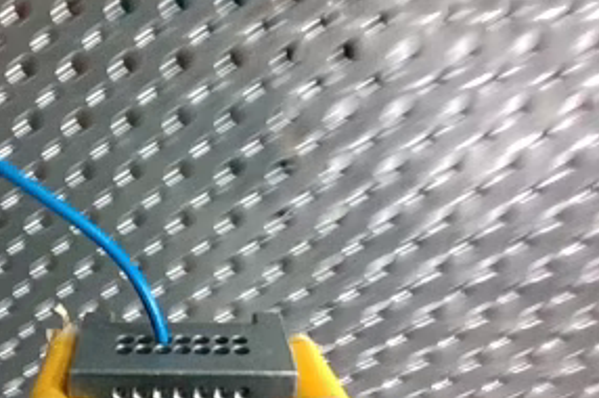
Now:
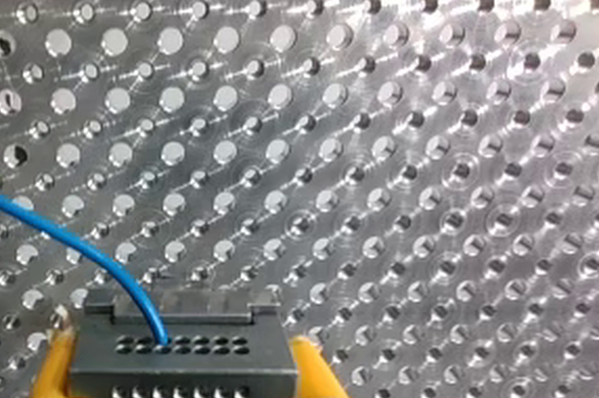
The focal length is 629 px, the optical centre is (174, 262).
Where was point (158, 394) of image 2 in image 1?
moved
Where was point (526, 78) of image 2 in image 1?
out of view
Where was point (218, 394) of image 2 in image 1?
moved
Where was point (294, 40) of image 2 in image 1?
out of view
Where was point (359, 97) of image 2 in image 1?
out of view
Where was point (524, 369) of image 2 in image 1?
out of view
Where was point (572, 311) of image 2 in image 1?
out of view
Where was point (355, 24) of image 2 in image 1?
out of view
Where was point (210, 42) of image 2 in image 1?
out of view
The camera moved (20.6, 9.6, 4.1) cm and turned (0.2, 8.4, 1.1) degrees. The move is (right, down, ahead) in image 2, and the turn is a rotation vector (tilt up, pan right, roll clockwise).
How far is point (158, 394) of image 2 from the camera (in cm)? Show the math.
In image 1: it moved, so can't triangulate
Estimated depth ≈ 11.5 cm
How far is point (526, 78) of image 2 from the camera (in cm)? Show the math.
In image 1: out of view, so can't triangulate
Estimated depth ≈ 23.3 cm
